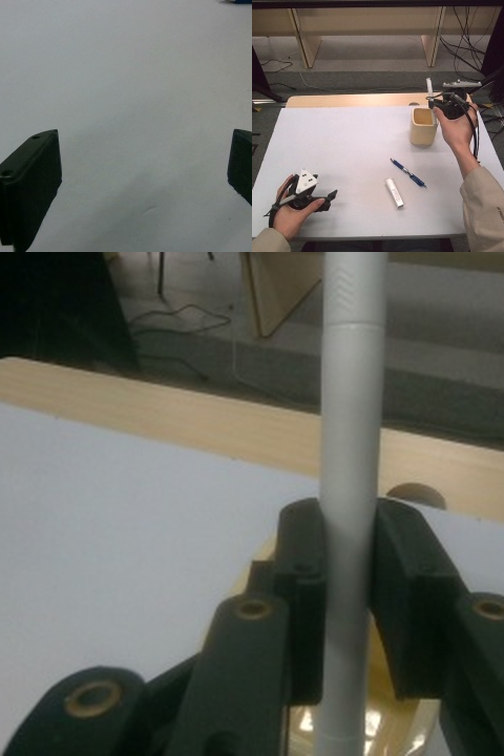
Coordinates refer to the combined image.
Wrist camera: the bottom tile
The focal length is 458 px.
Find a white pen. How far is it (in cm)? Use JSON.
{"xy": [349, 462], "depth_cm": 8.9}
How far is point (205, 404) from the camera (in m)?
0.469
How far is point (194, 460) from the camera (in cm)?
38.6
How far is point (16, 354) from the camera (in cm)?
123.8
